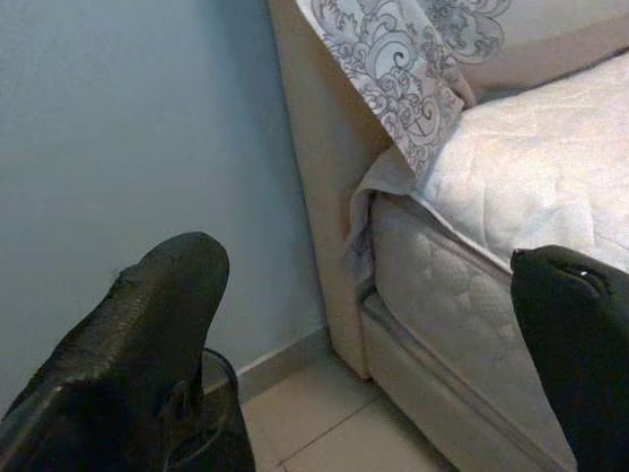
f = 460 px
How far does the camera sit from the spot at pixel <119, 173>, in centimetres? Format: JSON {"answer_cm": 71.5}
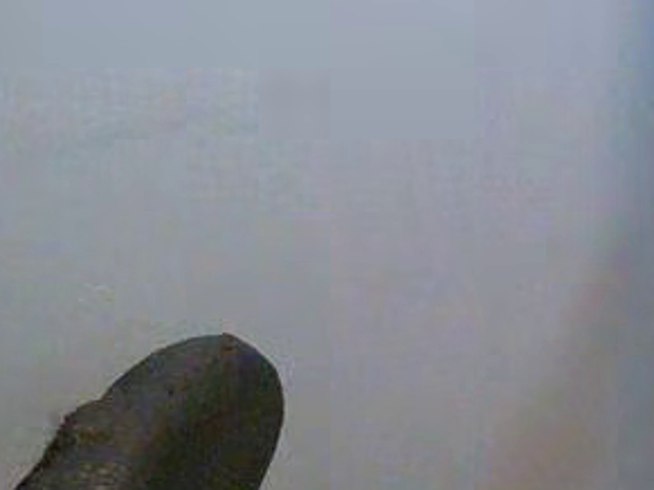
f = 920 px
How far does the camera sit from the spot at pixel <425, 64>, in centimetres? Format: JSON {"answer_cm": 63.9}
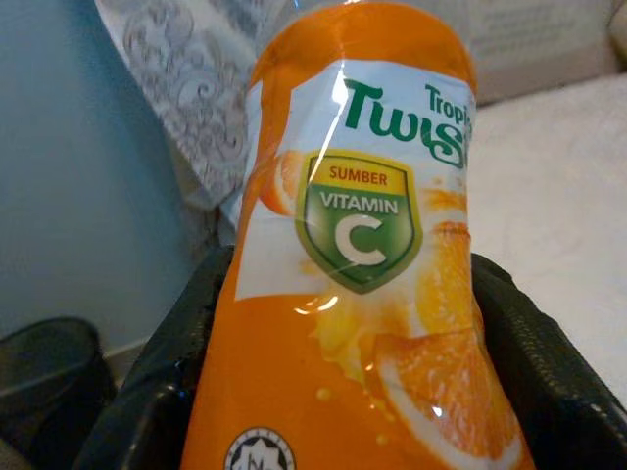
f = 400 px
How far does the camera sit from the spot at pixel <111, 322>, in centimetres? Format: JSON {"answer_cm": 90.3}
